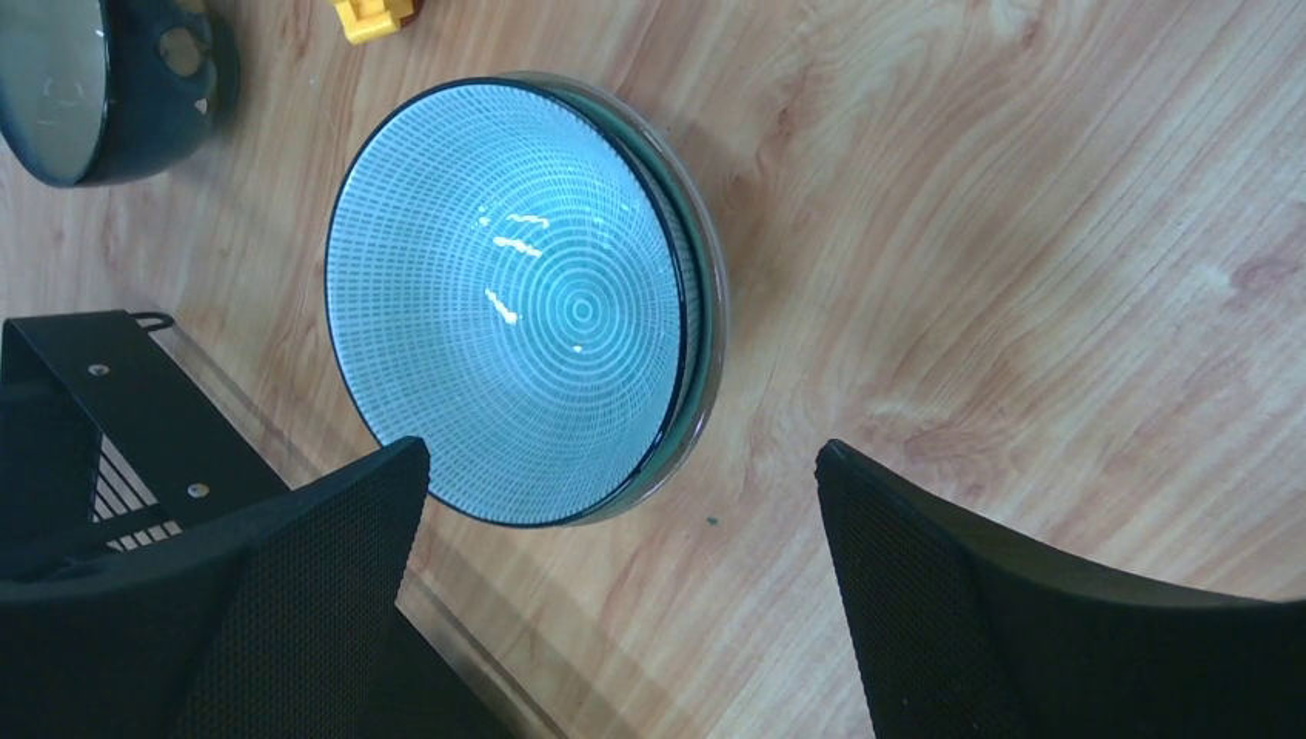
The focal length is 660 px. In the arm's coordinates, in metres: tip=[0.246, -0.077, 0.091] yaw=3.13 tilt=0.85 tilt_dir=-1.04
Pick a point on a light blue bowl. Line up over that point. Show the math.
Light blue bowl: at (505, 280)
Spot straight below the gripper: (639, 444)
Gap right in the picture ≈ -0.064 m
Gap up in the picture ≈ 0.035 m
Picture right, in the arm's axes = (cos(yaw), sin(yaw)) = (cos(3.13), sin(3.13)) = (-1.000, 0.012)
Picture up, in the arm's axes = (-sin(yaw), cos(yaw)) = (-0.012, -1.000)
Move = gap right × picture right + gap up × picture up = -0.064 × (-1.000, 0.012) + 0.035 × (-0.012, -1.000) = (0.064, -0.036) m
New position = tip + move = (0.246, -0.077) + (0.064, -0.036) = (0.310, -0.113) m
Length of the move = √(0.064² + (-0.036)²) = 0.073 m
Already lined up (within 0.02 m)? 0.073 ≥ 0.02, so no
